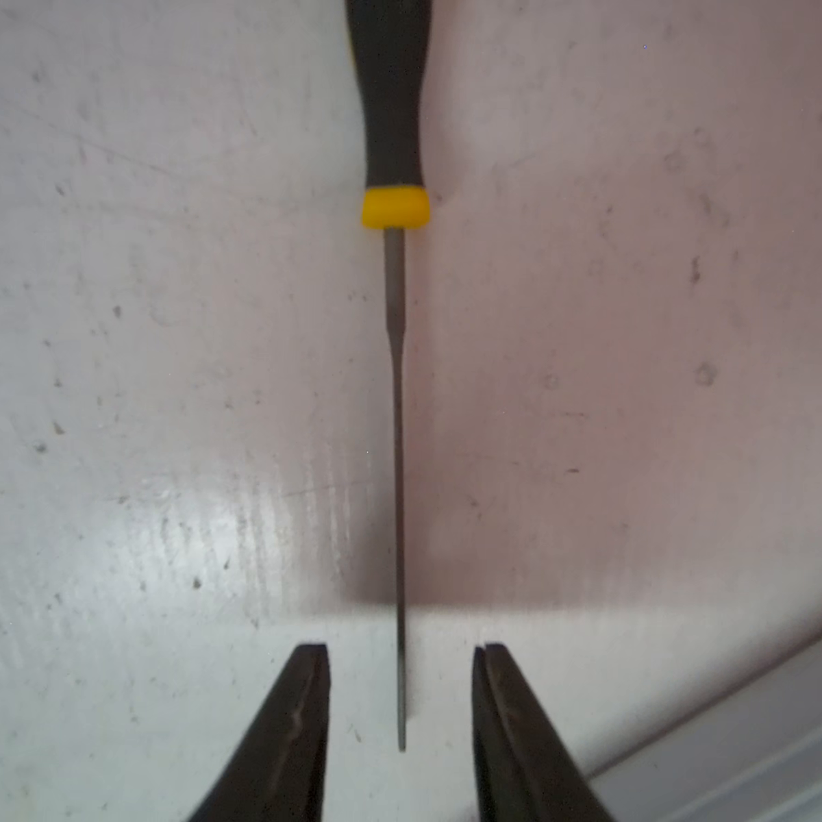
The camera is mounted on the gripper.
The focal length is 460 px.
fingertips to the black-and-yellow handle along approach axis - 2.8 cm.
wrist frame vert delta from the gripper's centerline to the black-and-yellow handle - Up by 10.1 cm.
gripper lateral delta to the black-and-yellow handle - Left by 0.5 cm.
